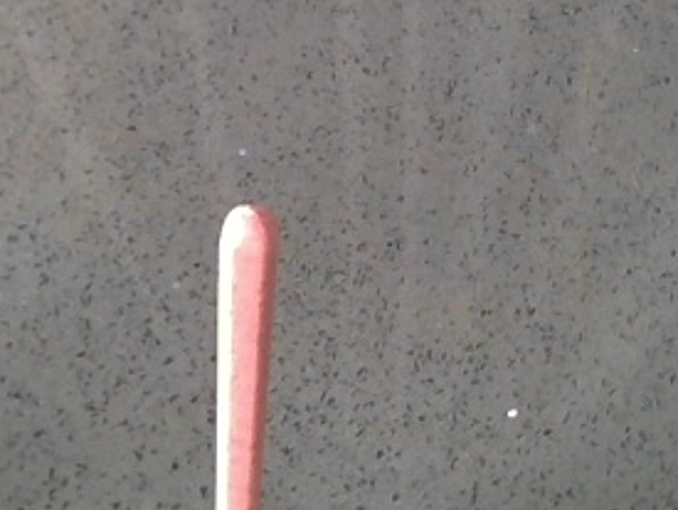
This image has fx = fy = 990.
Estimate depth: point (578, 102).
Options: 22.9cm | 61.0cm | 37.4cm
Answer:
37.4cm
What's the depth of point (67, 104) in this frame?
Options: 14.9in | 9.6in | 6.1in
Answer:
14.9in
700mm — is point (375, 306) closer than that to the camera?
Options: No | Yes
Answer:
Yes
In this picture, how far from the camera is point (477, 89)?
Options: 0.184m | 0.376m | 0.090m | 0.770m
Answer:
0.376m
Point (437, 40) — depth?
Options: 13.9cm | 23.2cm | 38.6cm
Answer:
38.6cm
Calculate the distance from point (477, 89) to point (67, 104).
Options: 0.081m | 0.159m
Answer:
0.159m
